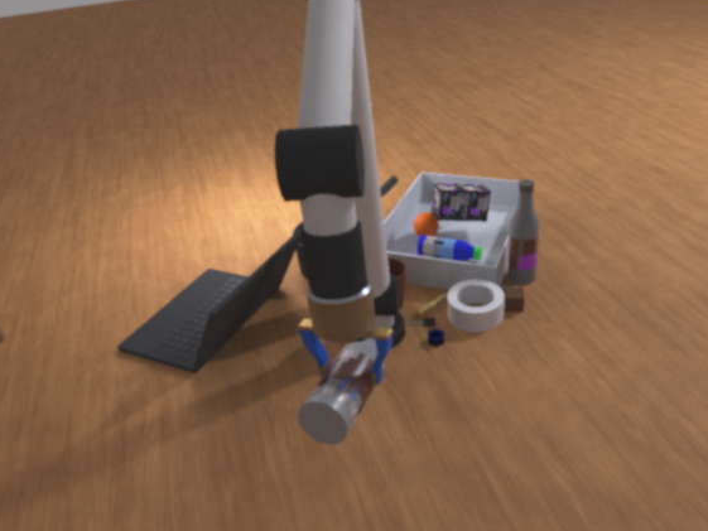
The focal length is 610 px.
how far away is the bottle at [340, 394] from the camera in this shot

27.7 inches

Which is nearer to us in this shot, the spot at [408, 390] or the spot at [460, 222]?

the spot at [408, 390]

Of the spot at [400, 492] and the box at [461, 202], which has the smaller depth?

the spot at [400, 492]

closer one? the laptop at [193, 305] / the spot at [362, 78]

the spot at [362, 78]

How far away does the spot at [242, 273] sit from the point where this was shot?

58.4 inches

